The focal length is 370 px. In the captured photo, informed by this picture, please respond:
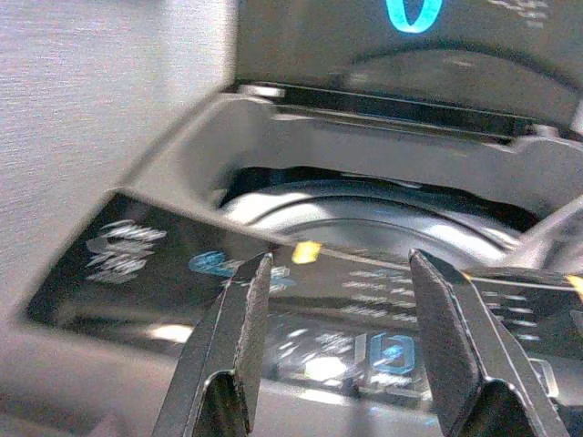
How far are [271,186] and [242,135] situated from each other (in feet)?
0.292

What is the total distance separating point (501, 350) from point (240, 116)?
1.302 ft

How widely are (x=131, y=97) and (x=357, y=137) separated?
314 mm

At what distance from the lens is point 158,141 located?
1.034 feet

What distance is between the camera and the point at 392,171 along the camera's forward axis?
18.79 inches

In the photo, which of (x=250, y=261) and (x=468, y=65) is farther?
(x=468, y=65)

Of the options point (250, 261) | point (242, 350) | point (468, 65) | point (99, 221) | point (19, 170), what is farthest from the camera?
point (468, 65)

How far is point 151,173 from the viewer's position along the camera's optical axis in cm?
27.1

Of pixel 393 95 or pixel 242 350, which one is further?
pixel 393 95

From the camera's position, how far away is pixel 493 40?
0.421m

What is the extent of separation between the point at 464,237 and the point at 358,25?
306 millimetres

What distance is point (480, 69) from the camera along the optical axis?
1.435 feet

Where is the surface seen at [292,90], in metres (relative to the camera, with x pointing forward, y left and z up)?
(0.453, 0.004, 0.153)

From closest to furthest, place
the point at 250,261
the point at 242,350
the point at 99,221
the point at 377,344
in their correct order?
the point at 242,350 < the point at 250,261 < the point at 377,344 < the point at 99,221

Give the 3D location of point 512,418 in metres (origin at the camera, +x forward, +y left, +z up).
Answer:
(0.063, -0.037, -0.035)

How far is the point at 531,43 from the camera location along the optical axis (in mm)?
416

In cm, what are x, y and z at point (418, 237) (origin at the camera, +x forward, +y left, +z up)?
(53.9, -17.7, -3.0)

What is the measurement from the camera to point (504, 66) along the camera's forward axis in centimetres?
43.1

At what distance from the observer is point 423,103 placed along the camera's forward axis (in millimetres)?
447

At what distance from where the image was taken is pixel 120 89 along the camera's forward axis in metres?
0.484

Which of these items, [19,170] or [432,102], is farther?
[432,102]

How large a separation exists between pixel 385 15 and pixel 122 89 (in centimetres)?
34.3

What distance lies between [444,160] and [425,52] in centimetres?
13.0
